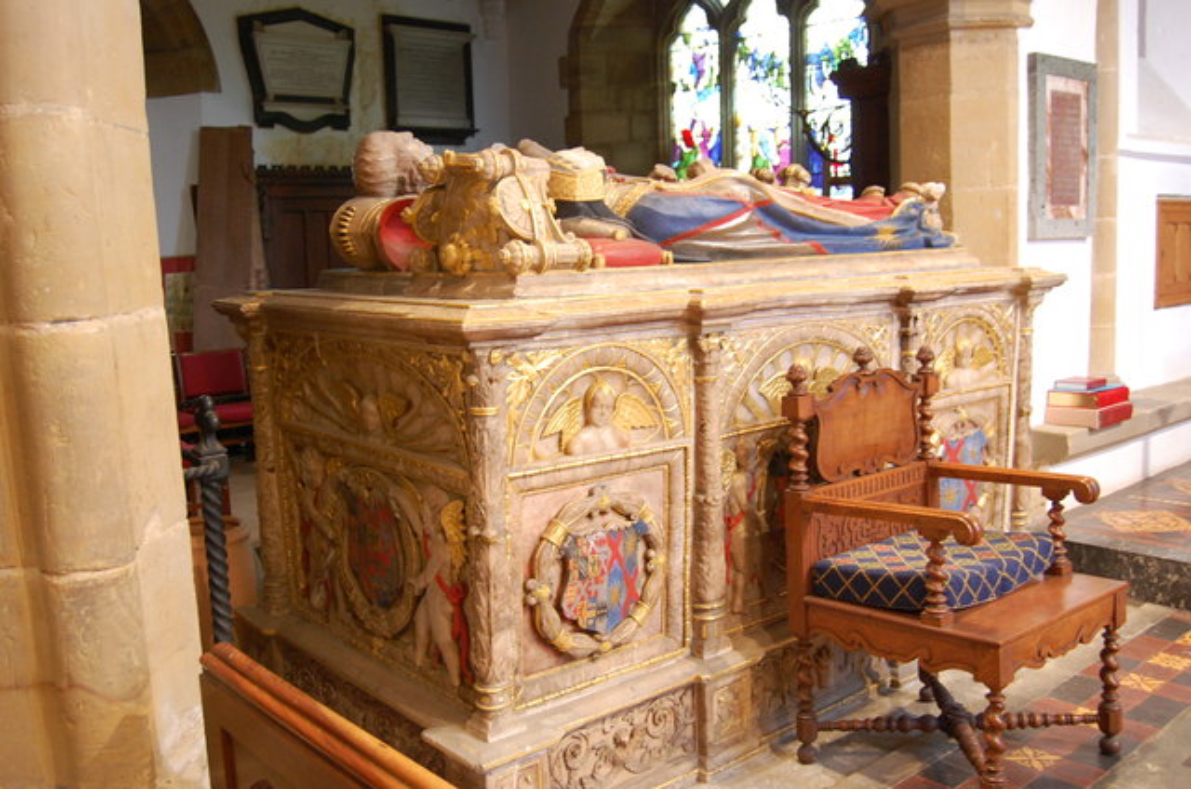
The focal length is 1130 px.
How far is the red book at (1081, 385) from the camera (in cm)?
547.3
